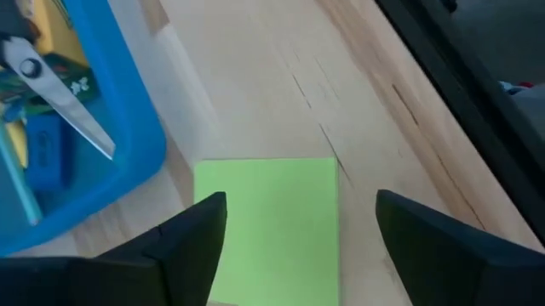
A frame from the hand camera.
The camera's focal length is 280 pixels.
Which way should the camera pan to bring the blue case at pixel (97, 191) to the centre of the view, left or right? left
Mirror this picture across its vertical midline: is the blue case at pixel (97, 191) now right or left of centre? right
